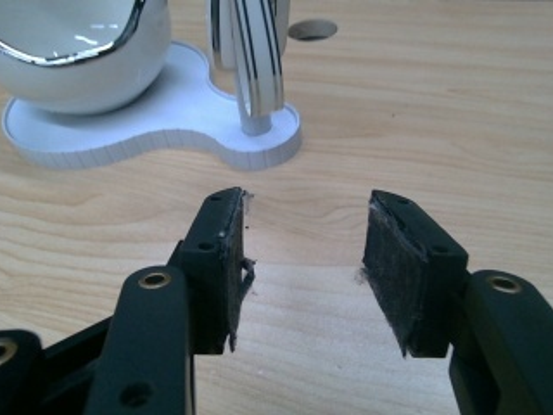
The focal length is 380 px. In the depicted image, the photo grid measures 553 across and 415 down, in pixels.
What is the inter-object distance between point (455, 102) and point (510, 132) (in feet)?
0.143

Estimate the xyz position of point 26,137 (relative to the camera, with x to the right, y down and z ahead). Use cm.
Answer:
(-18.3, -5.1, 27.2)

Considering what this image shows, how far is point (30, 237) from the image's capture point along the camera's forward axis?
0.731ft

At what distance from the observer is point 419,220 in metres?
0.087

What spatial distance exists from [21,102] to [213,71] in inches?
6.22

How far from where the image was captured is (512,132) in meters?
0.241

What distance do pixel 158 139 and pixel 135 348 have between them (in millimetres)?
229

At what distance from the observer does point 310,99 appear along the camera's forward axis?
0.288 meters

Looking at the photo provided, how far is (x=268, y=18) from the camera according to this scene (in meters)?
0.167

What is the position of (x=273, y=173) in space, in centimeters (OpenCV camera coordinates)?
(-0.2, -2.1, 23.8)

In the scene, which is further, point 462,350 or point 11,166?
point 11,166

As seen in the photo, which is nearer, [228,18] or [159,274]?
[159,274]

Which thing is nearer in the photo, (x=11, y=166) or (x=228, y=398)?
(x=228, y=398)

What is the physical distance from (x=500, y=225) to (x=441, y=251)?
0.477 feet

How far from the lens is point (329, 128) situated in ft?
0.860

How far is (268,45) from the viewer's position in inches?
6.77

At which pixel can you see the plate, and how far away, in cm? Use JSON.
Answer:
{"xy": [159, 137], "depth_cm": 26.3}

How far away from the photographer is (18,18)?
0.868 feet
